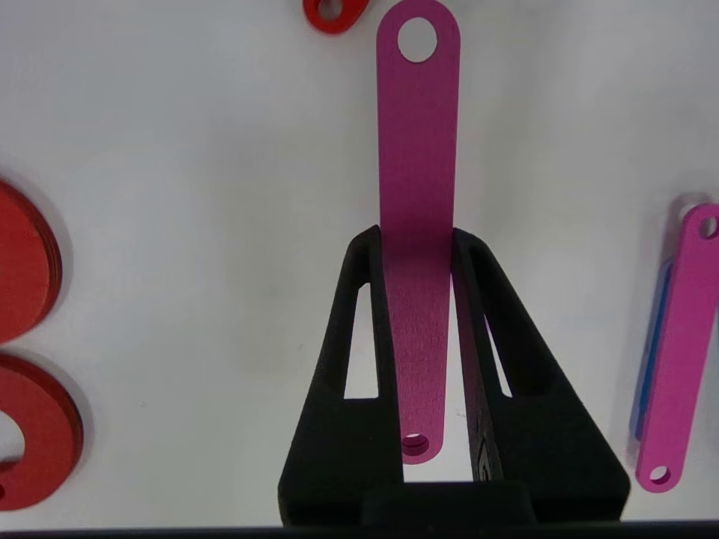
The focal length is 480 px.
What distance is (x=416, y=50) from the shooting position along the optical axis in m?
0.177

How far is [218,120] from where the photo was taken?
0.185 metres

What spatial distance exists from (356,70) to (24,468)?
217 mm

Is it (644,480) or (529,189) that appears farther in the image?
(644,480)

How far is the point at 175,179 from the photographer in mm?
191

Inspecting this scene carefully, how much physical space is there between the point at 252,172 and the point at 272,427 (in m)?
0.111

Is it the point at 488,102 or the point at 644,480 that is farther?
the point at 644,480

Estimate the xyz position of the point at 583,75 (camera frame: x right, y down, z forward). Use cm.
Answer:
(8.6, -7.4, 17.9)

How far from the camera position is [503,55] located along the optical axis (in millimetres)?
178

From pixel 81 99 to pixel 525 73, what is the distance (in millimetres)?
168

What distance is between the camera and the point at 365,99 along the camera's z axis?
0.183 m

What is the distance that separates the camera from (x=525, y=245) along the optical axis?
195 millimetres

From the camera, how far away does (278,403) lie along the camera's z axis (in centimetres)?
21.4

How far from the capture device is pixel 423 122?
0.115 metres

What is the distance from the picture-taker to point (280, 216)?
0.194m

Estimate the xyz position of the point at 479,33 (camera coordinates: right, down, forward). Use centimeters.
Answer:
(4.5, -8.8, 17.6)

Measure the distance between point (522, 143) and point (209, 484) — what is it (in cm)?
20.2

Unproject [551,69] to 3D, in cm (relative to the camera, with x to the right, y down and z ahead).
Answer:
(7.3, -7.6, 17.9)

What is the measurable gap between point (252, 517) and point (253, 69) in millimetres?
197

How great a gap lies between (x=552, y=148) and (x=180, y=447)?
20.3cm
